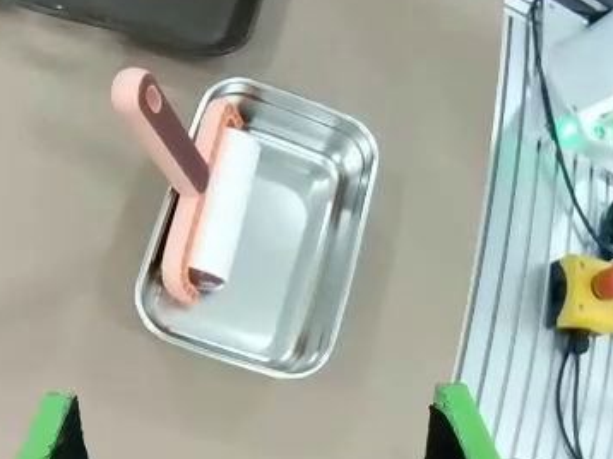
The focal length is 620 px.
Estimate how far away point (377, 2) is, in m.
0.525
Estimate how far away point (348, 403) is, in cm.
42.6
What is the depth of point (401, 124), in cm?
49.6
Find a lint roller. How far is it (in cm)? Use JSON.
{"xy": [208, 170], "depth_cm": 38.1}
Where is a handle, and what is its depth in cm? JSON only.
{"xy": [139, 98], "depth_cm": 28.4}
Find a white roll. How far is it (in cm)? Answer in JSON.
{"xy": [238, 158], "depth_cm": 40.3}
